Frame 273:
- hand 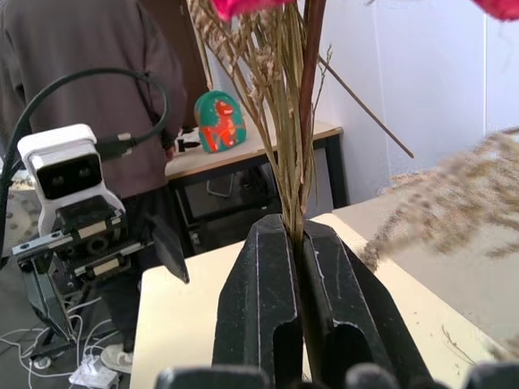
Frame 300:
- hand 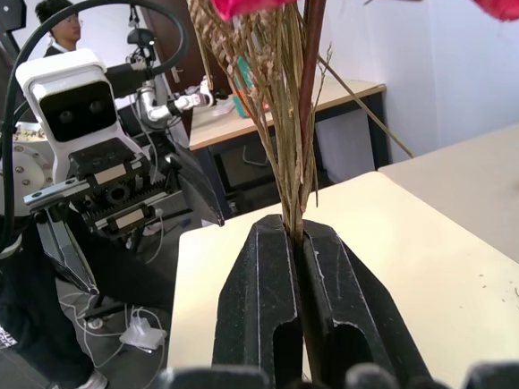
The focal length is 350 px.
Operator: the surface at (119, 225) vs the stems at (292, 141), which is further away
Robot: The surface at (119, 225).
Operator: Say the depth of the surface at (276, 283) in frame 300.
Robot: About 0.066 metres.
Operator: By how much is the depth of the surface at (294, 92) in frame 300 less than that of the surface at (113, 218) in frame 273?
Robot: 0.176 metres.
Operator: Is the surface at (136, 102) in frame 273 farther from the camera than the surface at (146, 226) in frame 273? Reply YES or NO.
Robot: YES.
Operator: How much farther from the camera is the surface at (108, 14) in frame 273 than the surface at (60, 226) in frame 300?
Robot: 0.821 metres.
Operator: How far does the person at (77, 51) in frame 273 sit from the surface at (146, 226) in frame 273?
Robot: About 0.945 metres.
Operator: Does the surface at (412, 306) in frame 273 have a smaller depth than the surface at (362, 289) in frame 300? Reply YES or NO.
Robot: NO.
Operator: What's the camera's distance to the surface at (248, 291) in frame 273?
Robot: About 0.065 metres.
